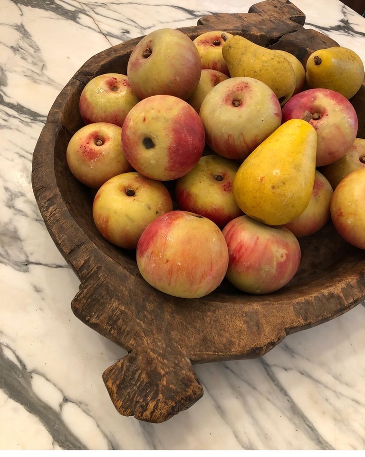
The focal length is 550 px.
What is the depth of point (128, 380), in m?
0.41
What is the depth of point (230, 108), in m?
0.47
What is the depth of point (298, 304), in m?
0.43
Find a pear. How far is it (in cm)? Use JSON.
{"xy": [278, 175], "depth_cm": 44.2}
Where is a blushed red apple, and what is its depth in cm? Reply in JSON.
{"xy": [183, 254], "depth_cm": 42.0}
